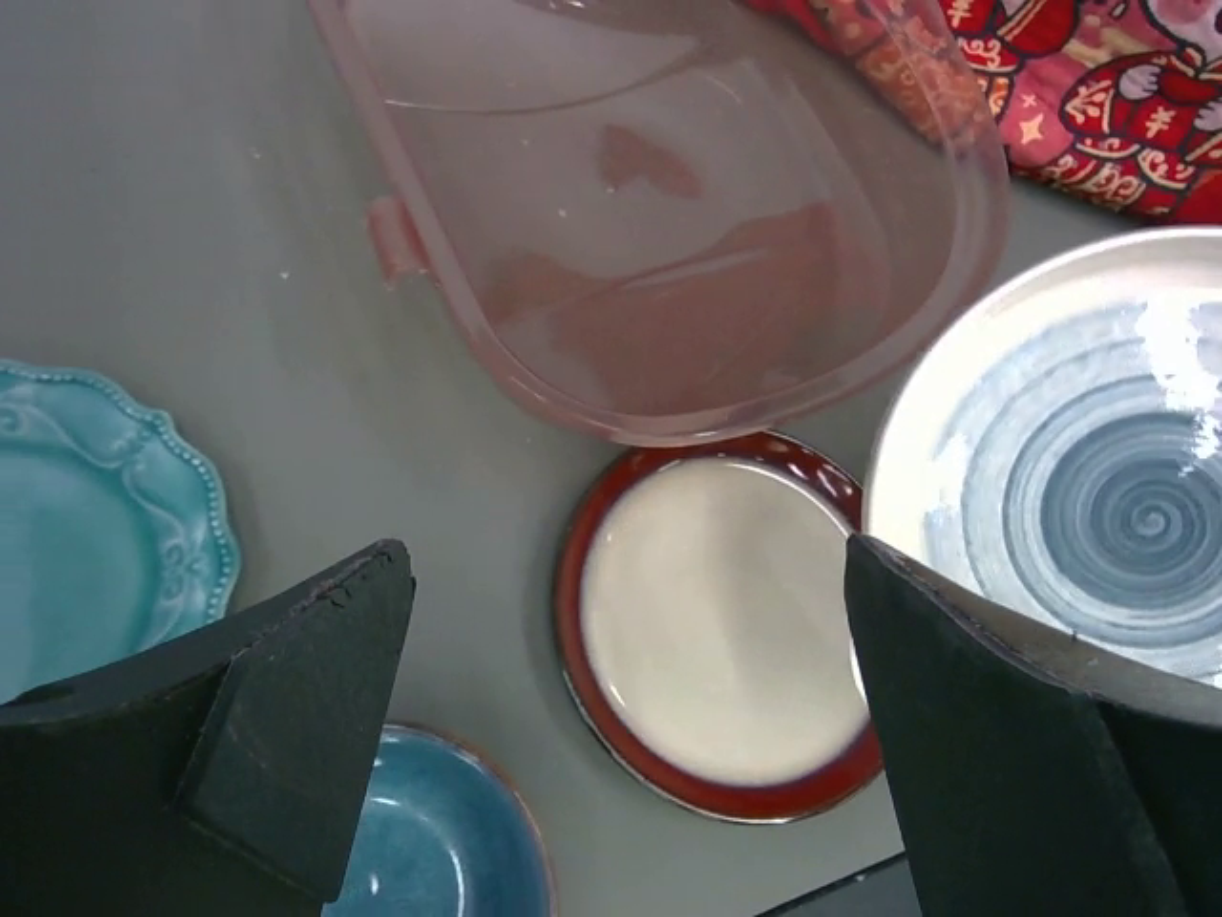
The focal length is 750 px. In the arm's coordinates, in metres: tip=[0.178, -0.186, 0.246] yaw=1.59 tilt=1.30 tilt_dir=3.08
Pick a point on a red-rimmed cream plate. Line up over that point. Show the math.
Red-rimmed cream plate: pixel (701, 621)
Going straight down, the gripper lands at: (503, 692)
Error right in the image ≈ 0.098 m
Error up in the image ≈ 0.037 m
Image right, in the arm's axes = (cos(yaw), sin(yaw)) = (cos(1.59), sin(1.59)) = (-0.019, 1.000)
Image up, in the arm's axes = (-sin(yaw), cos(yaw)) = (-1.000, -0.019)
Move = error right × image right + error up × image up = 0.098 × (-0.019, 1.000) + 0.037 × (-1.000, -0.019) = (-0.039, 0.097) m
New position = tip + move = (0.178, -0.186) + (-0.039, 0.097) = (0.139, -0.089) m
Length of the move = √((-0.039)² + 0.097²) = 0.105 m
Lined up before moving (within 0.02 m)? 0.105 ≥ 0.02, so no
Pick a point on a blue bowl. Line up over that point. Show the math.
Blue bowl: pixel (447, 845)
Going straight down, the gripper lands at: (503, 692)
Error right in the image ≈ -0.020 m
Error up in the image ≈ -0.066 m
Image right, in the arm's axes = (cos(yaw), sin(yaw)) = (cos(1.59), sin(1.59)) = (-0.019, 1.000)
Image up, in the arm's axes = (-sin(yaw), cos(yaw)) = (-1.000, -0.019)
Move = error right × image right + error up × image up = -0.020 × (-0.019, 1.000) + (-0.066) × (-1.000, -0.019) = (0.066, -0.019) m
New position = tip + move = (0.178, -0.186) + (0.066, -0.019) = (0.244, -0.205) m
Length of the move = √(0.066² + (-0.019)²) = 0.069 m
Lined up before moving (within 0.02 m)? 0.069 ≥ 0.02, so no
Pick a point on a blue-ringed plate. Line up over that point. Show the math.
Blue-ringed plate: pixel (121, 558)
Going straight down, the gripper lands at: (503, 692)
Error right in the image ≈ -0.174 m
Error up in the image ≈ 0.049 m
Image right, in the arm's axes = (cos(yaw), sin(yaw)) = (cos(1.59), sin(1.59)) = (-0.019, 1.000)
Image up, in the arm's axes = (-sin(yaw), cos(yaw)) = (-1.000, -0.019)
Move = error right × image right + error up × image up = -0.174 × (-0.019, 1.000) + 0.049 × (-1.000, -0.019) = (-0.046, -0.175) m
New position = tip + move = (0.178, -0.186) + (-0.046, -0.175) = (0.132, -0.361) m
Length of the move = √((-0.046)² + (-0.175)²) = 0.181 m
Lined up before moving (within 0.02 m)? 0.181 ≥ 0.02, so no
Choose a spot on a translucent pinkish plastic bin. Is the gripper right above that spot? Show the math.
Translucent pinkish plastic bin: pixel (684, 230)
Going straight down, the gripper lands at: (503, 692)
Error right in the image ≈ 0.097 m
Error up in the image ≈ 0.290 m
Image right, in the arm's axes = (cos(yaw), sin(yaw)) = (cos(1.59), sin(1.59)) = (-0.019, 1.000)
Image up, in the arm's axes = (-sin(yaw), cos(yaw)) = (-1.000, -0.019)
Move = error right × image right + error up × image up = 0.097 × (-0.019, 1.000) + 0.290 × (-1.000, -0.019) = (-0.292, 0.091) m
New position = tip + move = (0.178, -0.186) + (-0.292, 0.091) = (-0.114, -0.095) m
Length of the move = √((-0.292)² + 0.091²) = 0.306 m
Lined up (within 0.02 m)? 0.306 ≥ 0.02, so no
